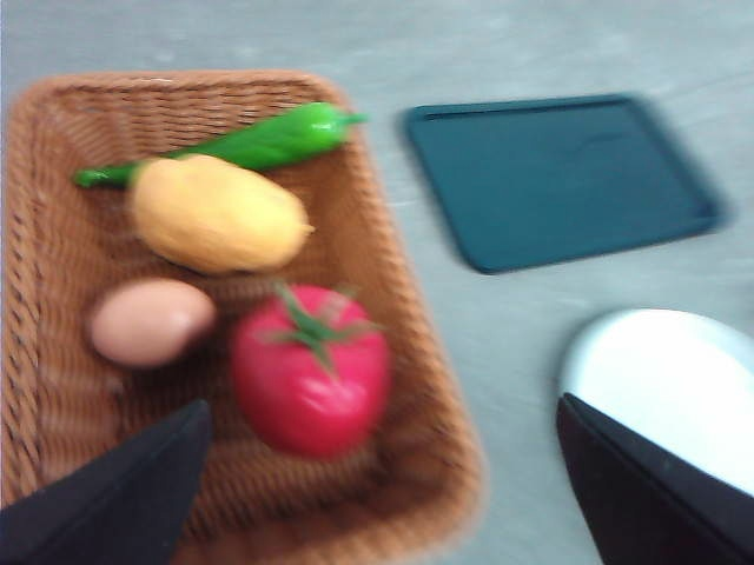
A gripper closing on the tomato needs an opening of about 2.9in.
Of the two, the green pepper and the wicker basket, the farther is the green pepper.
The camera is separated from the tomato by 9.4in.
